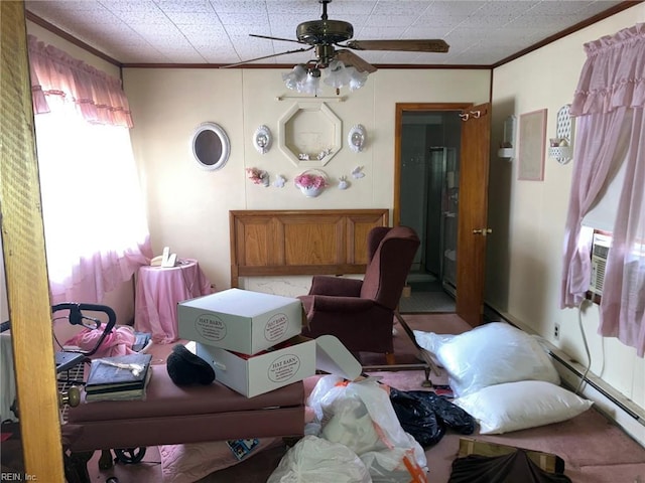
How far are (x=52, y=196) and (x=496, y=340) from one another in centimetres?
275

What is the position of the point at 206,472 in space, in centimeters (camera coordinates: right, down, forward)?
(-50, 98, 207)

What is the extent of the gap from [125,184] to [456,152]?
3361 millimetres

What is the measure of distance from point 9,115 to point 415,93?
4027 mm

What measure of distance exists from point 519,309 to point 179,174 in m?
3.10

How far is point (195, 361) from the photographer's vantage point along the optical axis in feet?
6.45

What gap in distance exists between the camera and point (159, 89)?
13.8 ft

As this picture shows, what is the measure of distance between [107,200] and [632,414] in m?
3.47

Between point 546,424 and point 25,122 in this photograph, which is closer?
point 25,122

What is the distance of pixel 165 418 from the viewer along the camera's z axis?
1.85m

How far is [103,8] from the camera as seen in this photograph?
264cm

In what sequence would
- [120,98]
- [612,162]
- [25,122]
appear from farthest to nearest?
1. [120,98]
2. [612,162]
3. [25,122]

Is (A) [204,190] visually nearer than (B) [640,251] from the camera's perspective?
No

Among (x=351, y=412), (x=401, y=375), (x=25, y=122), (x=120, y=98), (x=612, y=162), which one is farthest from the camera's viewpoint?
(x=120, y=98)

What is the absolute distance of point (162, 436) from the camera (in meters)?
1.86

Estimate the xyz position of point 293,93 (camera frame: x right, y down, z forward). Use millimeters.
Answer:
(-252, -1303, 4262)

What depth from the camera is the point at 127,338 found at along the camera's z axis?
3355 millimetres

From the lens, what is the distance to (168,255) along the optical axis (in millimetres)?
4031

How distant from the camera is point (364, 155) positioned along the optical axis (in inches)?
172

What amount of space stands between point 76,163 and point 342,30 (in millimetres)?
1822

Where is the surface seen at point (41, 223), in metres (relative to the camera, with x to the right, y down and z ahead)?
(-0.41, -0.03, 0.72)

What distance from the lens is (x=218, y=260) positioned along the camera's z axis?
444 cm

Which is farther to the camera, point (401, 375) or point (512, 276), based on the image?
point (512, 276)
